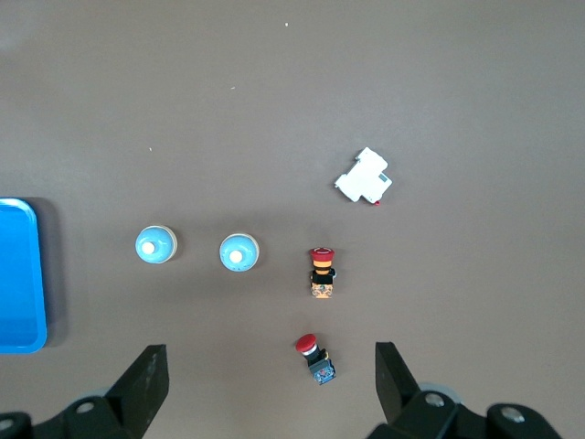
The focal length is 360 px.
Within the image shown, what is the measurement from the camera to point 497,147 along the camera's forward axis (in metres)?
0.561

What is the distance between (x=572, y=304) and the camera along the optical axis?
0.591 metres

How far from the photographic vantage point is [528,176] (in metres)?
0.566

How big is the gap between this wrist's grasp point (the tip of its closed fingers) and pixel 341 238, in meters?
0.434

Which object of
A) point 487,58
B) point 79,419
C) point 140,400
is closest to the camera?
point 79,419

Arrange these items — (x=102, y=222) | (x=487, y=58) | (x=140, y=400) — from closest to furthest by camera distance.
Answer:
(x=140, y=400)
(x=487, y=58)
(x=102, y=222)

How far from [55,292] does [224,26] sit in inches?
20.93

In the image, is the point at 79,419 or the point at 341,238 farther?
the point at 341,238

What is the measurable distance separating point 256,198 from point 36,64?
0.414 meters

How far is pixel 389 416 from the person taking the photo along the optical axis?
0.129 m

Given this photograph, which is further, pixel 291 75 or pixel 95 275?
pixel 95 275

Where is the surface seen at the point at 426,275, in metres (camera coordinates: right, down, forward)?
(0.221, 0.092, 0.591)

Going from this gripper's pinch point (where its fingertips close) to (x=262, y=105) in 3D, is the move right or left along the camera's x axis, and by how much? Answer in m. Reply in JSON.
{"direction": "left", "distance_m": 0.040}

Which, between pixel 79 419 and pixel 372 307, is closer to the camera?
pixel 79 419

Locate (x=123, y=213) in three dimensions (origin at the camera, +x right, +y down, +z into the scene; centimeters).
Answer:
(-28.7, -1.2, 59.3)

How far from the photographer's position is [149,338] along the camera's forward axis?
24.39 inches

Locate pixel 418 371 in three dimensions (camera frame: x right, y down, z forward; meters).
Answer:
(0.216, 0.263, 0.614)

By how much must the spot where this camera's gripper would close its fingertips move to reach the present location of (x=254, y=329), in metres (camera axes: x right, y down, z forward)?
(-0.059, 0.129, 0.449)

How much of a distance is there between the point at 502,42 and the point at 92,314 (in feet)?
2.655

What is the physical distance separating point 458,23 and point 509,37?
8.2 centimetres

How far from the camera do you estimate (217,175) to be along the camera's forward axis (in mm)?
581

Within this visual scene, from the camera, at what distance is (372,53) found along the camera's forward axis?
1.800 ft

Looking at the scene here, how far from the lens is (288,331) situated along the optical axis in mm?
611

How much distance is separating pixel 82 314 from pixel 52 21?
484 millimetres

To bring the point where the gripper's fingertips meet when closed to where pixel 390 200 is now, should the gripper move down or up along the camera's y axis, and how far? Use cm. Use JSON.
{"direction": "up", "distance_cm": 9.3}

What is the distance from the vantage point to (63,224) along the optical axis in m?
0.597

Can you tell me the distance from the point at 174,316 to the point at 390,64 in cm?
55.0
